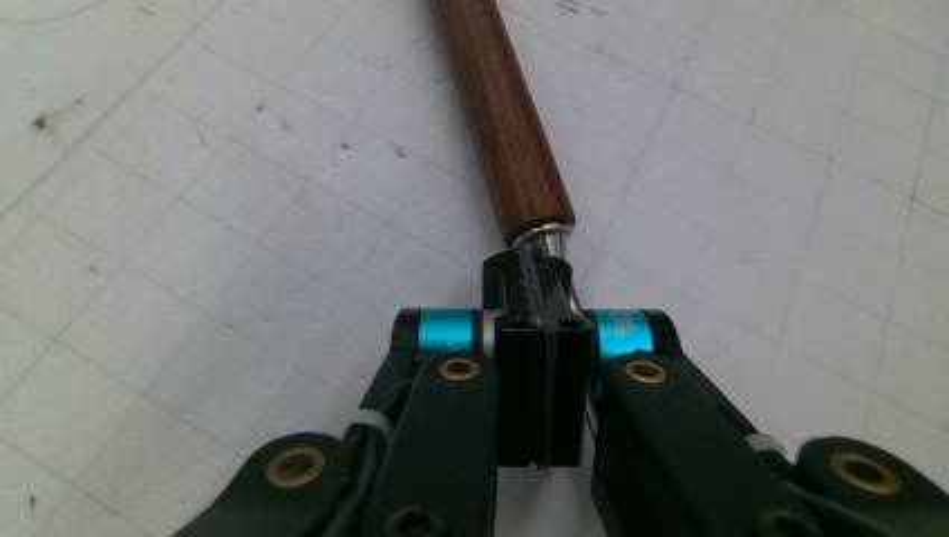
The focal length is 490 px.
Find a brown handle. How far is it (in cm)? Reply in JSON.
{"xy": [511, 148], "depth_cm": 9.3}
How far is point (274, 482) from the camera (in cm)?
5.3
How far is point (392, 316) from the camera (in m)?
0.110
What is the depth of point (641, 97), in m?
0.138
